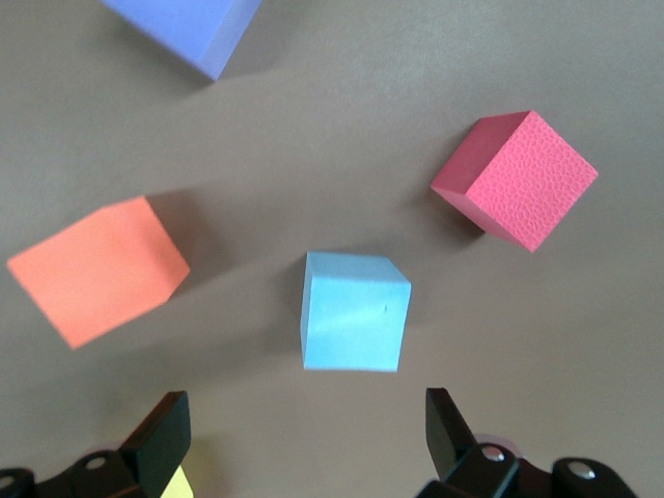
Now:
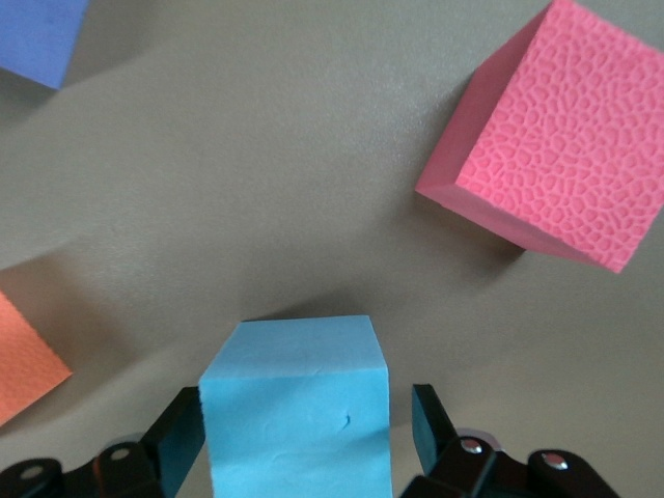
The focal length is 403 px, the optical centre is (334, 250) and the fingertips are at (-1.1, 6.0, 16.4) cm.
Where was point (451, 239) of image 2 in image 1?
[445, 219]
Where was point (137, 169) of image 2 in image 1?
[258, 144]
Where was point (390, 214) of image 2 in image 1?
[412, 198]
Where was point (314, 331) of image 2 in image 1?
[360, 262]
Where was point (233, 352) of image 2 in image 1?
[319, 266]
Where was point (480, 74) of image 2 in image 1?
[480, 126]
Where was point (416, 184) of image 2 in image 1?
[431, 182]
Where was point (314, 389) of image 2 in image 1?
[371, 290]
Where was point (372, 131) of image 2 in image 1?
[411, 144]
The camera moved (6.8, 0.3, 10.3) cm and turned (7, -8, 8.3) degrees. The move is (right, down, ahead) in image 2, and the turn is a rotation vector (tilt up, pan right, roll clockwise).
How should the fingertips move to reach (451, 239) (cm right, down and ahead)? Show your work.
Match in image 1: (445, 219)
Lens distortion: small
Without the rotation = (445, 219) rotated by (-7, 8, -8.3) degrees = (505, 247)
Shift in x = 505 - 451 = 54 px
Pixels from centre = 505 - 334 = 171 px
Depth = (focal length * move right - pixels from centre * move ahead) / shift = (403 * 6.8 - 171 * 10.3) / 54 = (2740.4 - 1761.3) / 54 = 979.1 / 54 = 18.1 cm
Right of the camera = (x - centre x) * depth / focal length = (451 - 334) * 18.1 / 403 = 5.3 cm
Down from the camera = (y - centre y) * depth / focal length = (239 - 250) * 18.1 / 403 = -0.5 cm
Offset = (right, down, depth) - fingertips = (5.3, -0.5, 18.1) - (-1.1, 6.0, 16.4) = (6.4, -6.5, 1.7) cm
Would the fingertips close on that exact spot? no
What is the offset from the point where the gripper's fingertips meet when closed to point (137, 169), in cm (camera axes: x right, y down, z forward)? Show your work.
Match in image 1: (258, 144)
Lens distortion: small
Without the rotation = (258, 144) rotated by (-7, 8, -8.3) degrees = (306, 204)
Shift in x = 306 - 137 = 169 px
Pixels from centre = 306 - 334 = -28 px
Depth = (focal length * move right - pixels from centre * move ahead) / shift = (403 * 6.8 - (-28) * 10.3) / 169 = (2740.4 - (-288.4)) / 169 = 3028.8 / 169 = 17.9 cm
Right of the camera = (x - centre x) * depth / focal length = (137 - 334) * 17.9 / 403 = -8.8 cm
Down from the camera = (y - centre y) * depth / focal length = (169 - 250) * 17.9 / 403 = -3.6 cm
Offset = (right, down, depth) - fingertips = (-8.8, -3.6, 17.9) - (-1.1, 6.0, 16.4) = (-7.7, -9.6, 1.5) cm
Would the fingertips close on that exact spot? no
